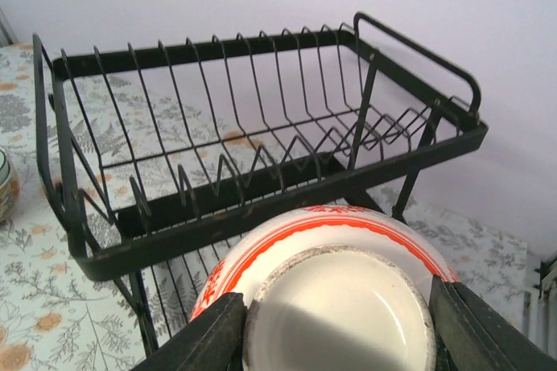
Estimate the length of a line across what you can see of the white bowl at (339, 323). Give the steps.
Actual span ~ 4.6 cm
Edges: (249, 312), (428, 312)
Span in pixels = 428 - 249 = 179 px
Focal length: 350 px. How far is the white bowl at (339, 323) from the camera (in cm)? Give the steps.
Distance = focal length * actual span / span in pixels = 350 * 4.6 / 179 = 9.0 cm
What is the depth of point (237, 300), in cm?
8.8
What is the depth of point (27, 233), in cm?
43.1
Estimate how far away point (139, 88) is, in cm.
68.9
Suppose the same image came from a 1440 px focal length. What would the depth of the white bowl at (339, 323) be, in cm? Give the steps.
Distance = focal length * actual span / span in pixels = 1440 * 4.6 / 179 = 37.0 cm
